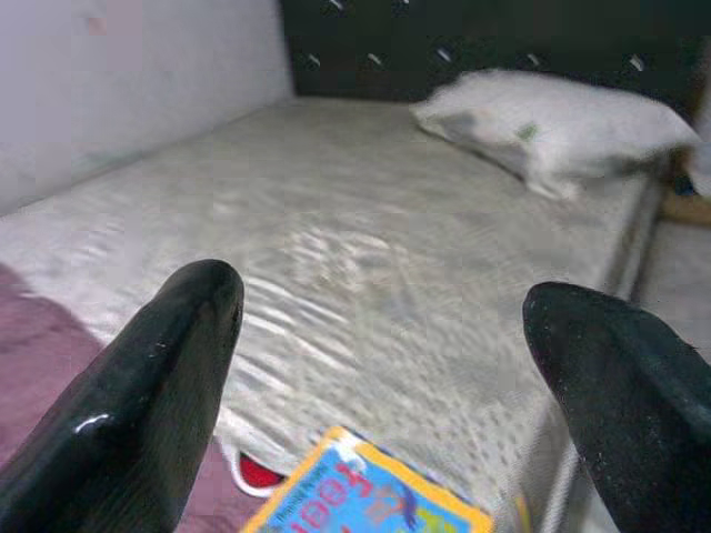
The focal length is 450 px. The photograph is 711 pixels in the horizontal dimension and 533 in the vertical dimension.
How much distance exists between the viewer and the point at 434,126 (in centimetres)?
123.2

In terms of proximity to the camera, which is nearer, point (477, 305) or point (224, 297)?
point (224, 297)

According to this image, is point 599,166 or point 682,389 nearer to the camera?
point 682,389

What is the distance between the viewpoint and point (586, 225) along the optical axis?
2.702ft

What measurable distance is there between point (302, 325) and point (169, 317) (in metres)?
0.59

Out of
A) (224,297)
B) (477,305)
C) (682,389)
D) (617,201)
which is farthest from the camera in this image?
(617,201)

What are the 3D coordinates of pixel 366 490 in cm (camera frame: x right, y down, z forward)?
(0.6, 21.3, 43.3)

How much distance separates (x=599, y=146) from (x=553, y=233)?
238mm

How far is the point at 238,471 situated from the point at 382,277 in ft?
1.26

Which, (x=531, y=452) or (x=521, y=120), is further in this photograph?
(x=521, y=120)

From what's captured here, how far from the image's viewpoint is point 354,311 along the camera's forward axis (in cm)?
66.9

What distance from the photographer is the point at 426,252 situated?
2.592ft

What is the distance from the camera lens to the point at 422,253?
0.79 m

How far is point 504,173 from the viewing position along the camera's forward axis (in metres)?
1.01

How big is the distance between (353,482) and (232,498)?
0.371 feet

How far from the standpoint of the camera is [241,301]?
106 millimetres

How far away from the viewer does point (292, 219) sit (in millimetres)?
927

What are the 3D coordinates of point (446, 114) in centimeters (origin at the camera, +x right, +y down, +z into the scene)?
(22.6, -39.7, 117.9)

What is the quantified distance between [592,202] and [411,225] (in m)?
0.36

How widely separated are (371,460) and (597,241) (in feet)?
1.86

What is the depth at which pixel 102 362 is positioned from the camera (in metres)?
0.07

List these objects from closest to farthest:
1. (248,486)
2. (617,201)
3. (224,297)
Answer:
(224,297) < (248,486) < (617,201)

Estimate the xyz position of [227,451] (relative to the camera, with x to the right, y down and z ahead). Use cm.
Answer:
(-13.3, 18.5, 45.6)
